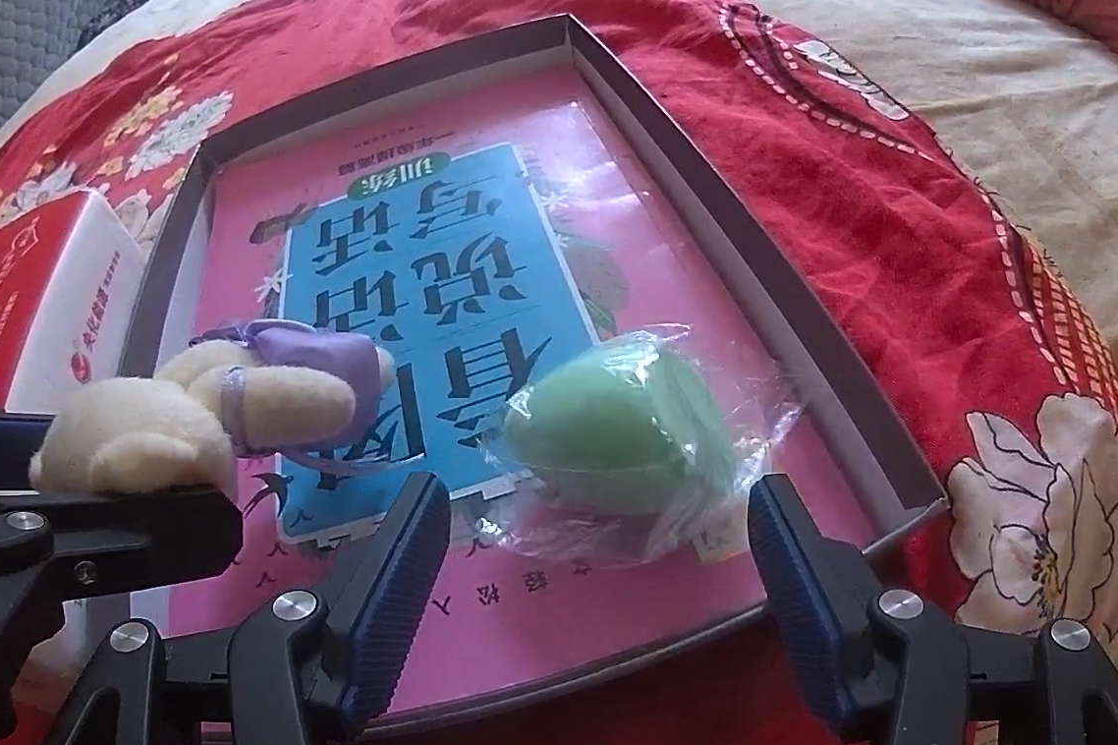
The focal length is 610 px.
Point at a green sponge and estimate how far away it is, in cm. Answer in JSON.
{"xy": [624, 428], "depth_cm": 13.2}
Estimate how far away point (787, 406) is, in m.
0.171
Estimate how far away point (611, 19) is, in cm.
34.5
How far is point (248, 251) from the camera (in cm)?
24.9
